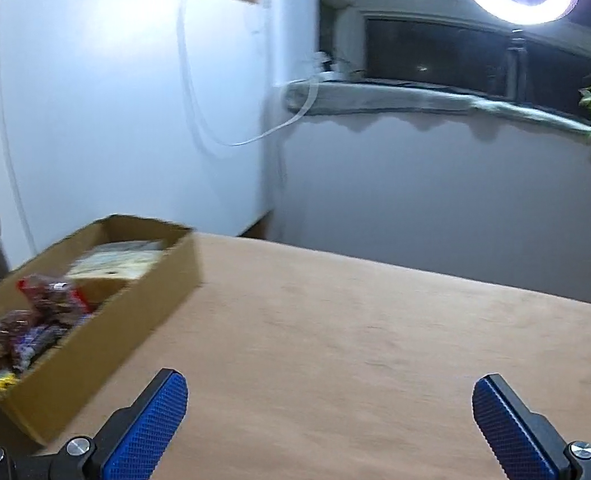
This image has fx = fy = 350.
The point at column 116, row 64 — depth, in cm? -> 37.7 centimeters
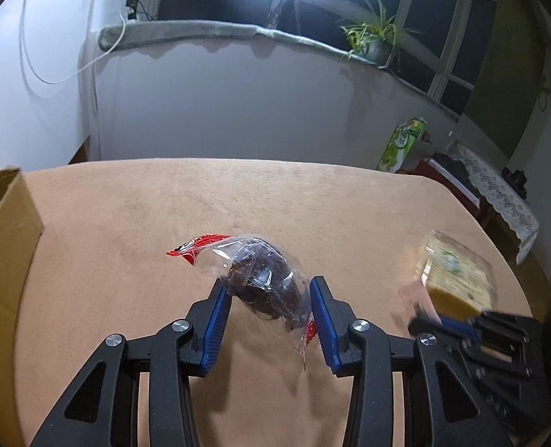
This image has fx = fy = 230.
The point at column 176, row 236 — depth, in cm? -> 17.1 centimeters
